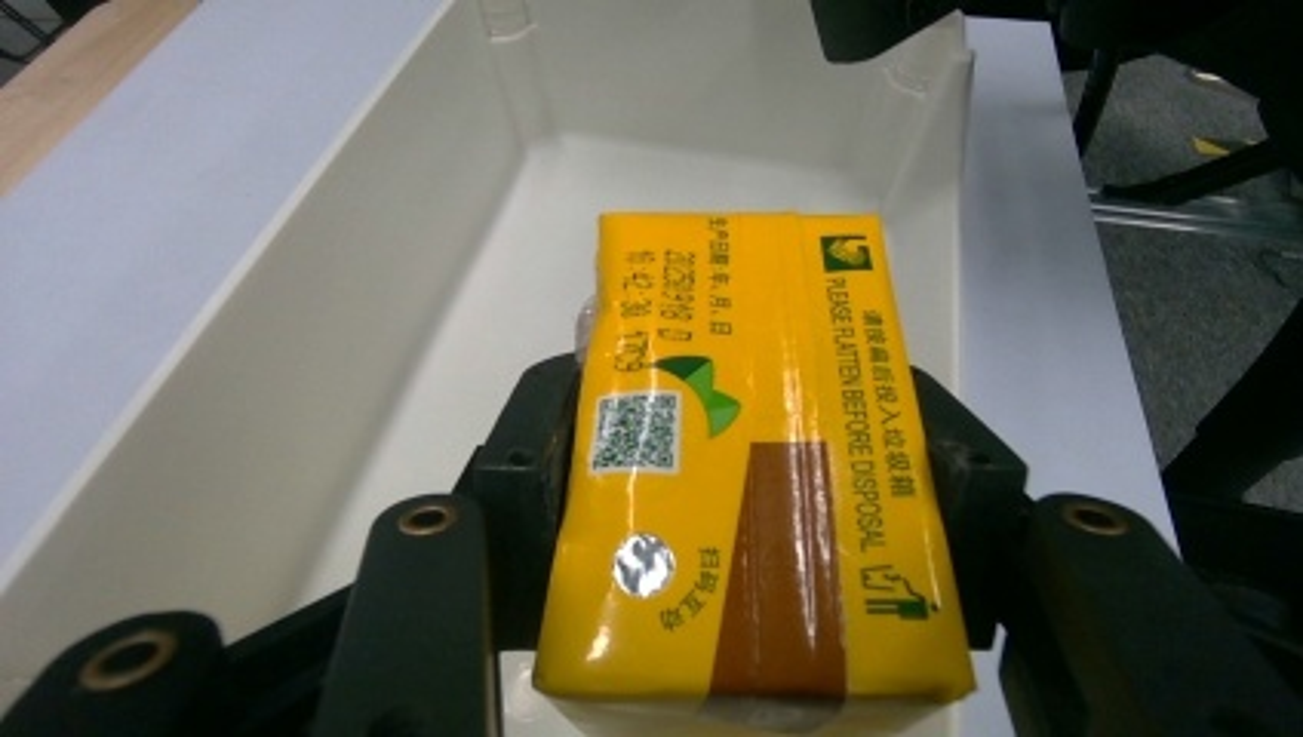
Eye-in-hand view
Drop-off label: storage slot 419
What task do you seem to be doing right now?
Moving a carton with the gripper

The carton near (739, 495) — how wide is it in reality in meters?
0.043

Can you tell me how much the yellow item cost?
I can't tell its price from this photo.

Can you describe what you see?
A black gripper holds a yellow carton with Chinese and English printing over a long off-white bin, with a grey carpeted floor visible to the right.

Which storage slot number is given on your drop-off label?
Slot 419

